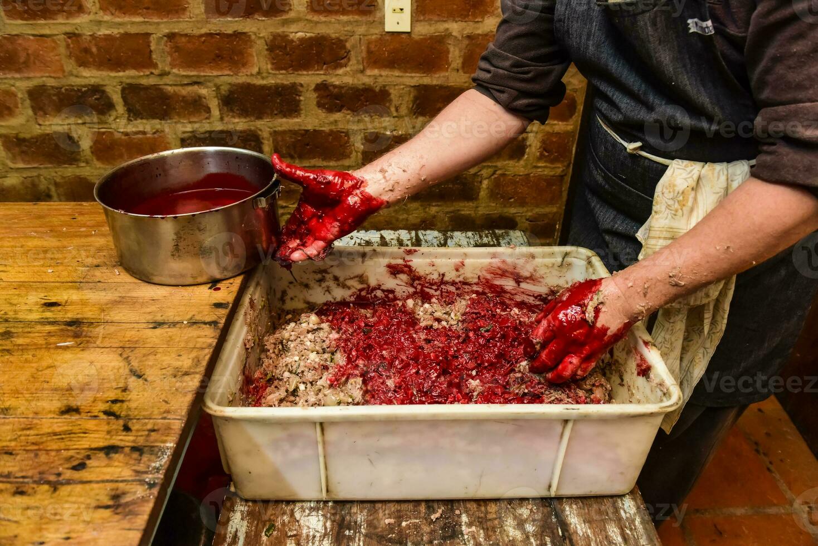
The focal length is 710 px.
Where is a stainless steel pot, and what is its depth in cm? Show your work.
Position in the image: (190, 231)
Edge pixels: (107, 218), (277, 215)
Size in pixels = sqrt((277 - 107)**2 + (218 - 215)**2) = 170 px
Physical size ~ 24.4 cm
Distance from the camera = focal length * physical size / size in pixels = 710 * 24.4 / 170 = 101.9 cm
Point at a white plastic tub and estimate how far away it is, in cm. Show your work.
Position in the image: (430, 430)
Edge pixels: (204, 397), (676, 407)
Size in pixels = sqrt((676 - 204)**2 + (407 - 397)**2) = 472 px
Physical size ~ 59.3 cm
Distance from the camera = focal length * physical size / size in pixels = 710 * 59.3 / 472 = 89.2 cm
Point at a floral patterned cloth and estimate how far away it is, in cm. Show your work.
Position in the image: (668, 223)
Edge pixels: (668, 432), (685, 159)
Size in pixels = sqrt((685 - 668)**2 + (432 - 159)**2) = 274 px
Physical size ~ 38.2 cm
Distance from the camera = focal length * physical size / size in pixels = 710 * 38.2 / 274 = 99.0 cm
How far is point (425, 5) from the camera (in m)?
1.390
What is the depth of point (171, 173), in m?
1.123
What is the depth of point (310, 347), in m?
1.093
